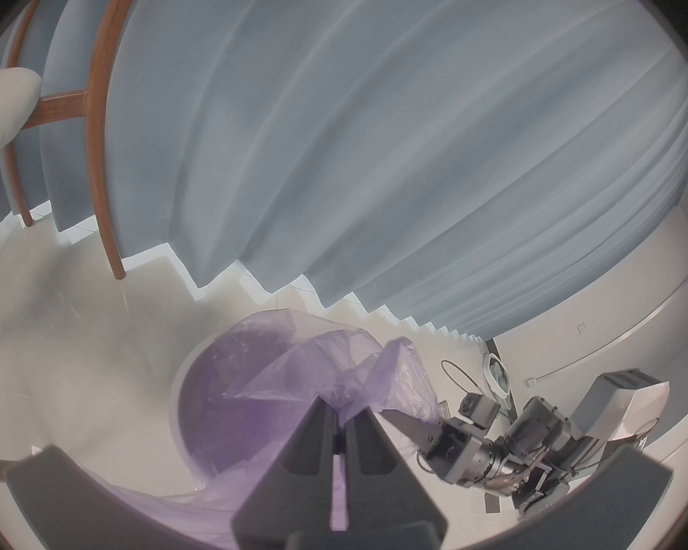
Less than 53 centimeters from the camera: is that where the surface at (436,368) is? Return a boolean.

false

